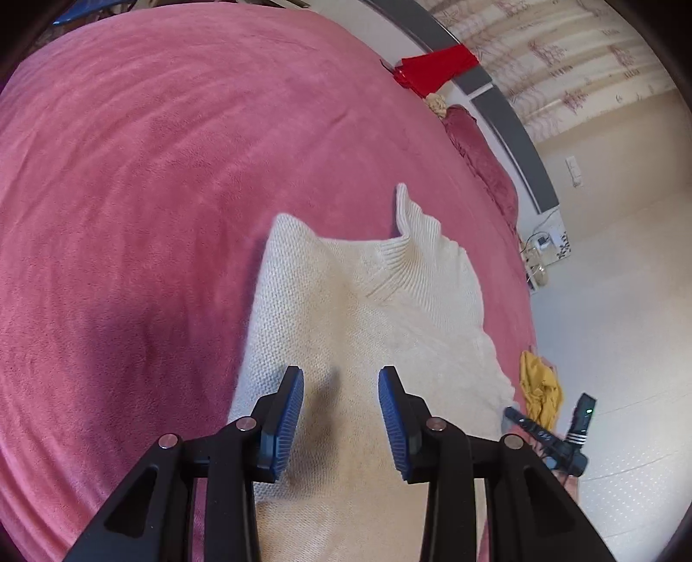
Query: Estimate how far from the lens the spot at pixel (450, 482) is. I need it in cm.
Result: 4.9 centimeters
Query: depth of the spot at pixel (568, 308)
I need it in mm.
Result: 1372 millimeters
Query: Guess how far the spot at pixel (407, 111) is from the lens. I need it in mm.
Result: 383 millimeters
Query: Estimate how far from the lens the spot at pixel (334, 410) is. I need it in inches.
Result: 5.0 inches
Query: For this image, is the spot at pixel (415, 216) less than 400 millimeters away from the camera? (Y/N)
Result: Y
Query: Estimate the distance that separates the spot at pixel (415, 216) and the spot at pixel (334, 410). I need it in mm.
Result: 179 millimeters
